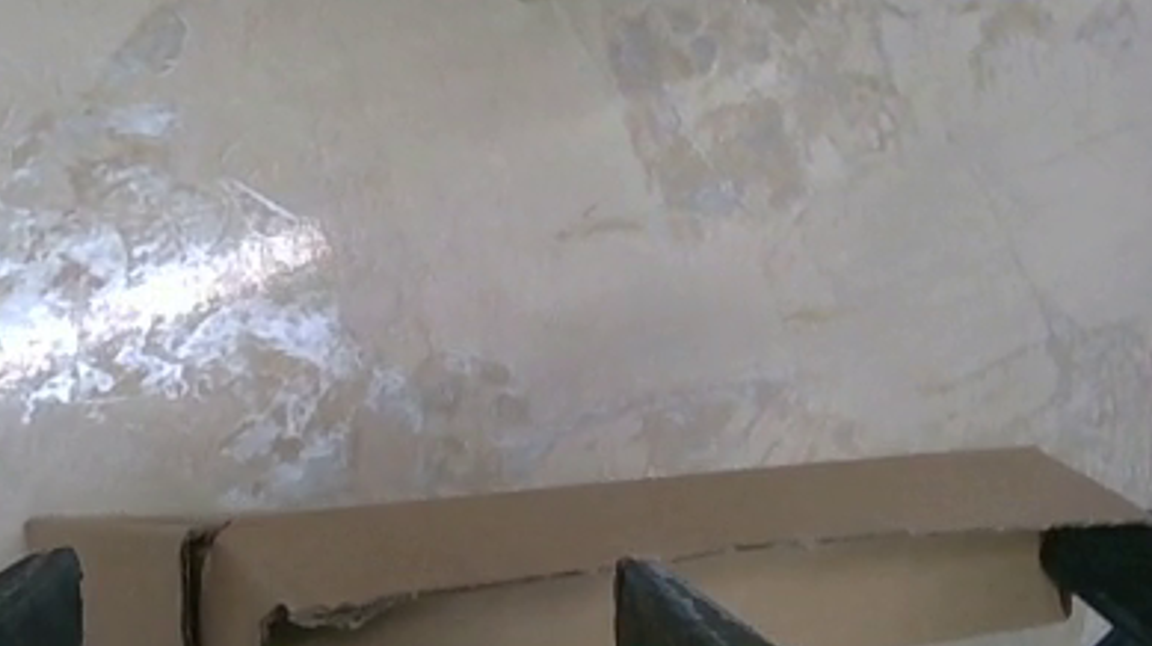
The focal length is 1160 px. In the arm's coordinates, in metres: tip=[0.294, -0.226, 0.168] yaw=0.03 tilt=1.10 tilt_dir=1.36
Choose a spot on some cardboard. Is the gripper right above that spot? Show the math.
Cardboard: at (253, 632)
Spot straight below the gripper: (308, 585)
Offset right in the image ~ -0.006 m
Offset up in the image ~ -0.006 m
Image right, in the arm's axes = (cos(yaw), sin(yaw)) = (cos(0.03), sin(0.03)) = (1.000, 0.030)
Image up, in the arm's axes = (-sin(yaw), cos(yaw)) = (-0.030, 1.000)
Move = offset right * image right + offset up * image up = -0.006 * (1.000, 0.030) + (-0.006) * (-0.030, 1.000) = (-0.006, -0.006) m
Goal = tip + move = (0.294, -0.226) + (-0.006, -0.006) = (0.288, -0.232) m
Length of the move = sqrt((-0.006)**2 + (-0.006)**2) = 0.008 m
Lined up (within 0.02 m)? 0.008 < 0.02, so yes
